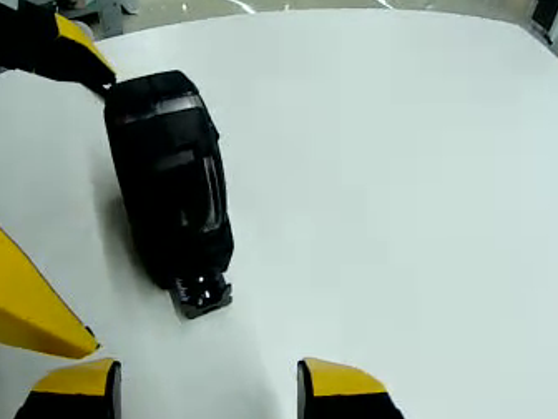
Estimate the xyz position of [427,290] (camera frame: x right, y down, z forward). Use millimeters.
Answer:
(92, 48, 198)

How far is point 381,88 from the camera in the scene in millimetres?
312

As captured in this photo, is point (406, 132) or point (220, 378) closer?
point (220, 378)

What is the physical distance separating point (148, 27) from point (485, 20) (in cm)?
194.7

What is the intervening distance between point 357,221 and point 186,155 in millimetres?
124

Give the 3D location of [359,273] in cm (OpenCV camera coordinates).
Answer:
(4.7, 3.7, 19.8)

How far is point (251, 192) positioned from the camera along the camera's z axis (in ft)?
0.720

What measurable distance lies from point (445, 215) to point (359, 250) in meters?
0.079

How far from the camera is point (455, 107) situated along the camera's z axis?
32.0 centimetres

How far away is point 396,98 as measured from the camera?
30.6cm

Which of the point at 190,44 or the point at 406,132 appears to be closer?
the point at 406,132

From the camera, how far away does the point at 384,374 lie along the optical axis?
16.6cm

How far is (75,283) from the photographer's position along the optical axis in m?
0.166

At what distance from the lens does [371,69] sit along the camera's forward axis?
331 mm

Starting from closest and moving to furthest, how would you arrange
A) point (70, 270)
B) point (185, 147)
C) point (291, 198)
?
point (185, 147) → point (70, 270) → point (291, 198)

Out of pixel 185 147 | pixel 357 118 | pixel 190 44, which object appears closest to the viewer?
pixel 185 147

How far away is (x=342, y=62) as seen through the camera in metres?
0.330

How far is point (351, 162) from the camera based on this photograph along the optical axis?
0.248m

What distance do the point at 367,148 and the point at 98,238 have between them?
0.197 metres

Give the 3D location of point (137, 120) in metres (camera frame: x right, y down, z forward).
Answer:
(-0.057, -0.036, 0.131)

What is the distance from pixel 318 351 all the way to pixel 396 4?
321.6 cm

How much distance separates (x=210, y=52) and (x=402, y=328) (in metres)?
0.285

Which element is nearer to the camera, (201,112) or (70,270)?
(201,112)
